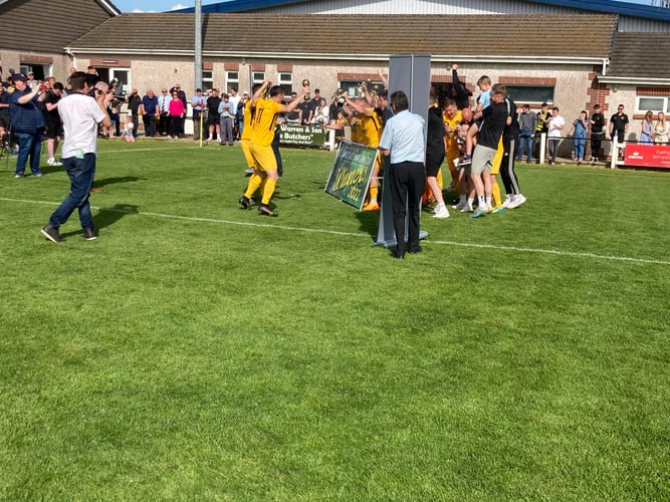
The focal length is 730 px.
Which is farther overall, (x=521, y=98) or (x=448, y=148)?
(x=521, y=98)

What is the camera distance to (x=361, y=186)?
9855 millimetres

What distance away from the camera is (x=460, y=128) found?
12.8 meters

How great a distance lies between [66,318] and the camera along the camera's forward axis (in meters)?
6.06

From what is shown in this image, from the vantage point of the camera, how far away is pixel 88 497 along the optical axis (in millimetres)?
3484

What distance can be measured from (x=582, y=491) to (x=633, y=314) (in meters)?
3.45

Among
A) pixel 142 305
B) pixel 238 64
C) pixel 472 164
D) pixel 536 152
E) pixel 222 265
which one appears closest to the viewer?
pixel 142 305

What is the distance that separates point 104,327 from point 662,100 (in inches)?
1023

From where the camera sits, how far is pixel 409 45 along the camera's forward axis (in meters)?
31.3

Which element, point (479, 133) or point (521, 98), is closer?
point (479, 133)

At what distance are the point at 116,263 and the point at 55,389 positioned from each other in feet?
11.3

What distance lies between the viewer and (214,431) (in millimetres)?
4170

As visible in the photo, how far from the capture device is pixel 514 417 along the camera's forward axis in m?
4.45

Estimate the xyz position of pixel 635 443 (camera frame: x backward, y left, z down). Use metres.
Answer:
(-4.14, -1.70, 1.09)

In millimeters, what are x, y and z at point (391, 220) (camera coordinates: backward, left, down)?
(-9366, -718, -391)

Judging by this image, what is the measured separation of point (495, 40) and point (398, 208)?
2352cm

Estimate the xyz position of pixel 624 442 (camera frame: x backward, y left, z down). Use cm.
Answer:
(-415, -164, 109)

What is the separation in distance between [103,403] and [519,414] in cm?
254

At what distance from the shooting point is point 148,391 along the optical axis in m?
4.69

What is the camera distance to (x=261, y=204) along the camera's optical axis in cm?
1137

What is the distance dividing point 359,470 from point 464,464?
57 centimetres

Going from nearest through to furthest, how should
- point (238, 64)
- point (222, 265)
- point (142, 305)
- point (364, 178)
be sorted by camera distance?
point (142, 305) → point (222, 265) → point (364, 178) → point (238, 64)

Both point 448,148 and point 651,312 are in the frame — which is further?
point 448,148
